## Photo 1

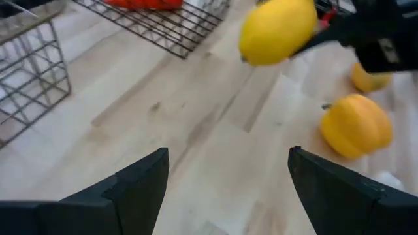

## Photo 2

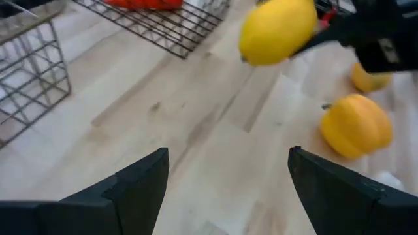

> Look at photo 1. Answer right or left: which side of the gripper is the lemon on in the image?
right
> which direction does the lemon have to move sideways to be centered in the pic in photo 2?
left
